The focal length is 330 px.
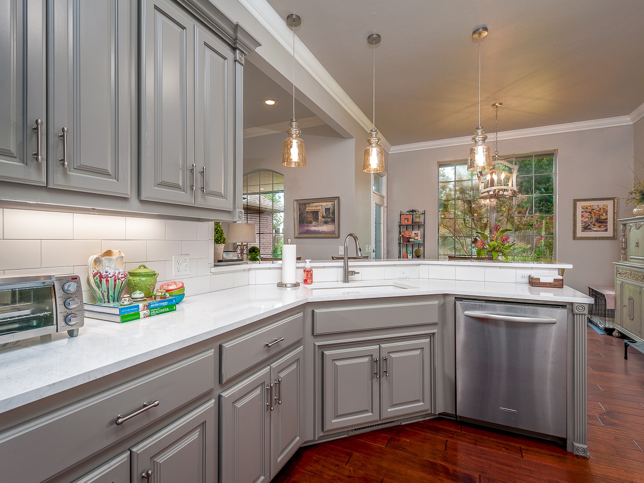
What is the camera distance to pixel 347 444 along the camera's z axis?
6.50ft

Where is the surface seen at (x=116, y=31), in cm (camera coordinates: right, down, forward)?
(-76, -77, 124)

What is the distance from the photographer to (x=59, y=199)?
3.51 feet

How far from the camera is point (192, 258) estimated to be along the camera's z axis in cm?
196

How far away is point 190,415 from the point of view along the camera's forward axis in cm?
111

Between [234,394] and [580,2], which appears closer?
[234,394]

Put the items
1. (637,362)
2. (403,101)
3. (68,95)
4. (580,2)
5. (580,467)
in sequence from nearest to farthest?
(68,95) < (580,467) < (580,2) < (637,362) < (403,101)

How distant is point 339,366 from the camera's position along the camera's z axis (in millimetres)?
1943

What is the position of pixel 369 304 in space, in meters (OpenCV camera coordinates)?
(0.29, 0.38, 2.01)

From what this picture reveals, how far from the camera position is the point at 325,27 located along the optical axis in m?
2.76

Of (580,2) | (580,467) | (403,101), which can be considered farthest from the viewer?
(403,101)

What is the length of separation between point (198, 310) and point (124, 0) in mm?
1263

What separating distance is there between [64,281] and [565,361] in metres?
2.43

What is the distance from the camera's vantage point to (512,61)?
325cm

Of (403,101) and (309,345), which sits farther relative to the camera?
(403,101)

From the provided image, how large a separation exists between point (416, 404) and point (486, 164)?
1.77 m

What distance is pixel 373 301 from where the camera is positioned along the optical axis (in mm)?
2018

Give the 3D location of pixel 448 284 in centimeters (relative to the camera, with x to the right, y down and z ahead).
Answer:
(92, 31, 243)

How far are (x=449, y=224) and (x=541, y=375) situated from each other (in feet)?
13.7

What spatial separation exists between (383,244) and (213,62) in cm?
479

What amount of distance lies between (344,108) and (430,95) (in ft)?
3.46

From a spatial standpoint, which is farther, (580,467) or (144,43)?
(580,467)

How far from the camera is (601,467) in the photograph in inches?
69.7
